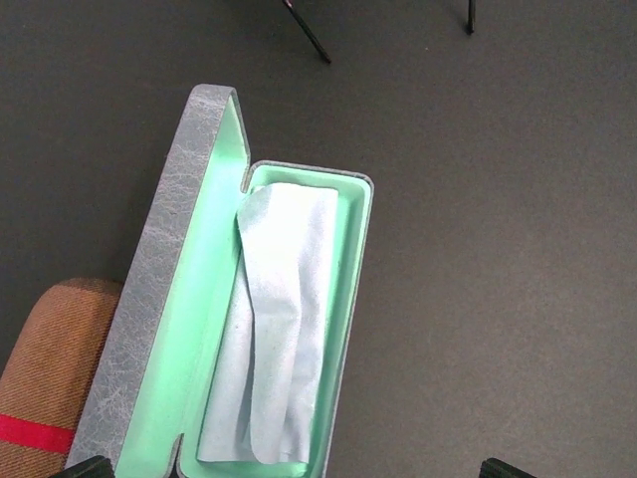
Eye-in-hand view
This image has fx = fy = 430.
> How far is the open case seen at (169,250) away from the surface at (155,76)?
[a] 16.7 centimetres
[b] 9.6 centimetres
[a] 16.7 centimetres
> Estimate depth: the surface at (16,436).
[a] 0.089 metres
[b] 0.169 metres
[b] 0.169 metres
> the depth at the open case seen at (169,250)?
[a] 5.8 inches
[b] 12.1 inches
[a] 5.8 inches
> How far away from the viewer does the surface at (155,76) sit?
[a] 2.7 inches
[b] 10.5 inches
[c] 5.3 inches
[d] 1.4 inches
[b] 10.5 inches
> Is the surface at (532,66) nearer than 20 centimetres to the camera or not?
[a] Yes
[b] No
[b] No
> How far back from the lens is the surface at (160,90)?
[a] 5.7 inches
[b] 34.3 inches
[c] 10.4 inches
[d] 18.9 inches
[c] 10.4 inches
